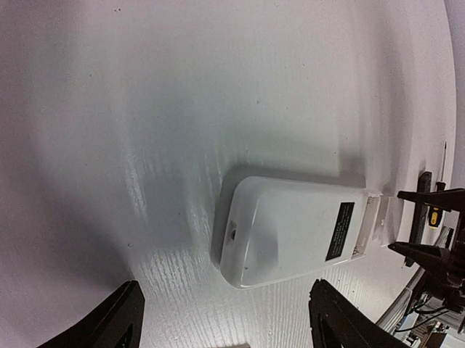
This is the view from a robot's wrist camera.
Operator: Quick sanity check: is the screwdriver at [434, 215] closer than 0.58m to the end effector tips? Return a boolean.
Robot: true
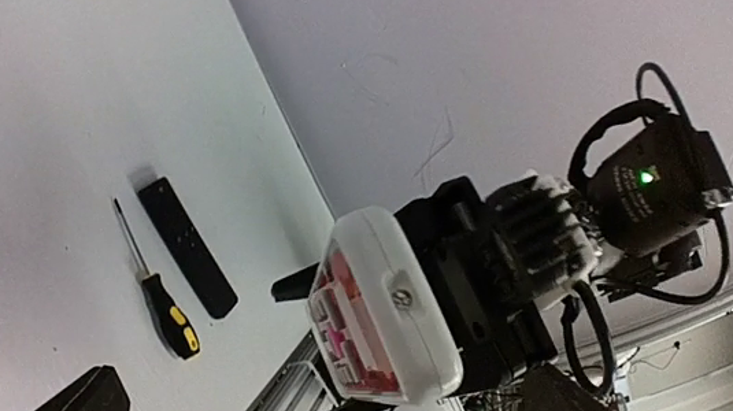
Operator: Quick sanity check: is the screwdriver at [174, 326] closer than 0.7m to the end effector tips? Return a boolean.
Robot: true
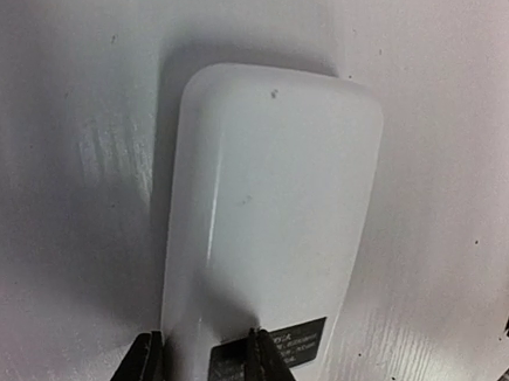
Operator: Quick sanity check: is the black label at [297, 343] closer than 0.05m to the end effector tips? Return a boolean.
Robot: true
